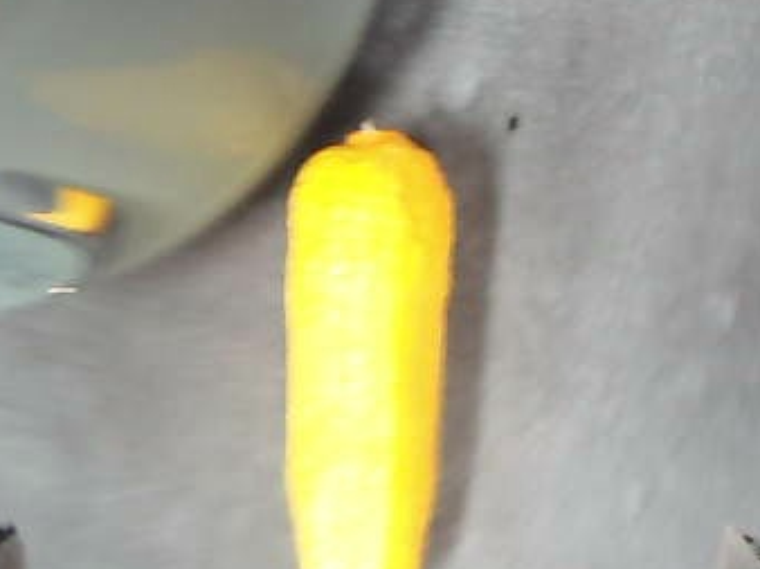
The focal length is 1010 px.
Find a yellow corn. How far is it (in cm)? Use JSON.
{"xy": [372, 212], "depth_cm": 26.2}
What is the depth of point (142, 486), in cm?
32.5
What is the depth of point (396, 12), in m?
0.302
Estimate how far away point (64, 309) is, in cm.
34.2
